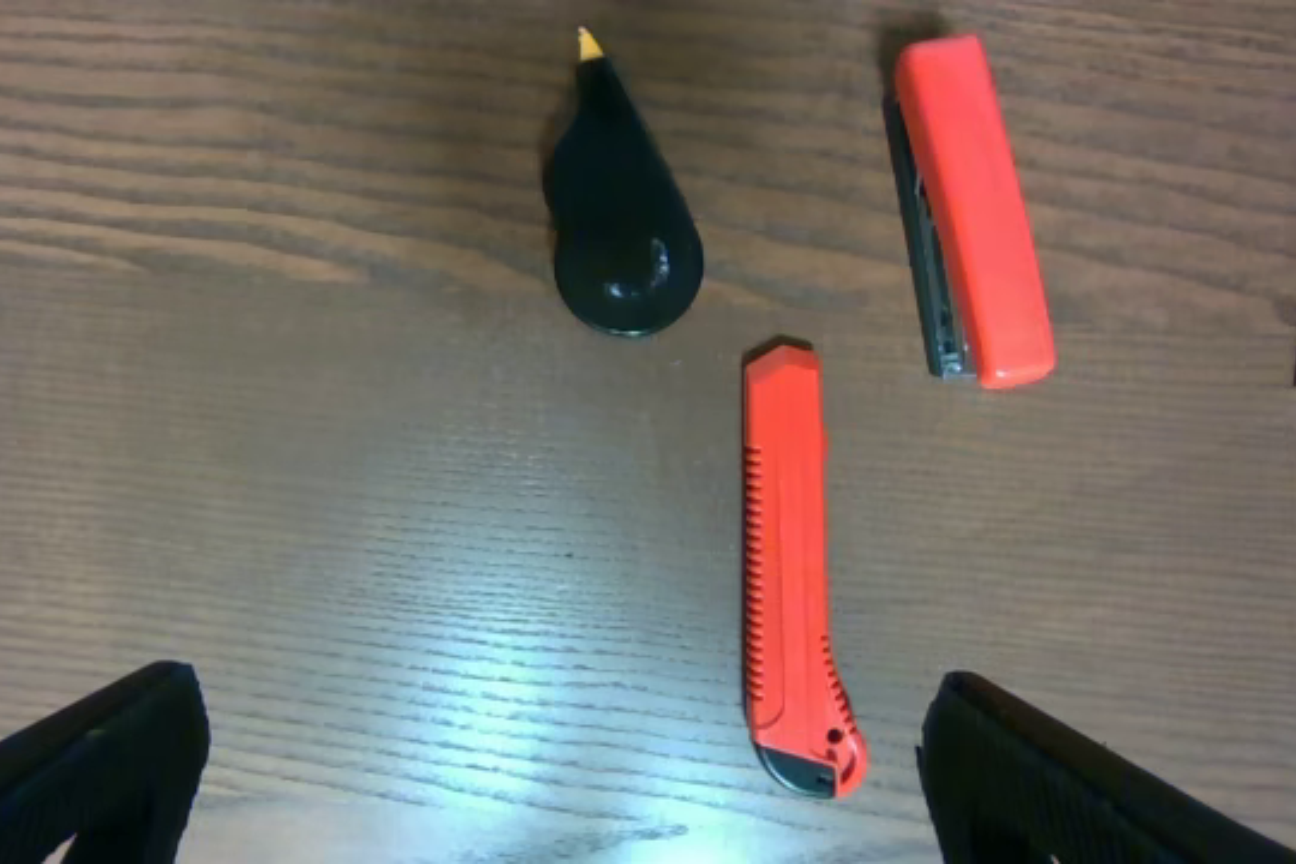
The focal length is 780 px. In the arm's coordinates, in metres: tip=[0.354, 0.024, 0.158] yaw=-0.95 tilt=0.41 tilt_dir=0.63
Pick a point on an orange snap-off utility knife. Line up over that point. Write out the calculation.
Orange snap-off utility knife: at (807, 735)
Going straight down, the gripper lands at: (558, 507)
Error right in the picture ≈ 0.083 m
Error up in the picture ≈ -0.072 m
Picture right, in the arm's axes = (cos(yaw), sin(yaw)) = (cos(-0.95), sin(-0.95)) = (0.582, -0.813)
Picture up, in the arm's axes = (-sin(yaw), cos(yaw)) = (0.813, 0.582)
Move = error right * picture right + error up * picture up = 0.083 * (0.582, -0.813) + (-0.072) * (0.813, 0.582) = (-0.010, -0.109) m
Target = tip + move = (0.354, 0.024) + (-0.010, -0.109) = (0.344, -0.085) m
Length of the move = sqrt((-0.010)^2 + (-0.109)^2) = 0.109 m
Lined up to begin with (within 0.02 m)? 0.109 >= 0.02, so no
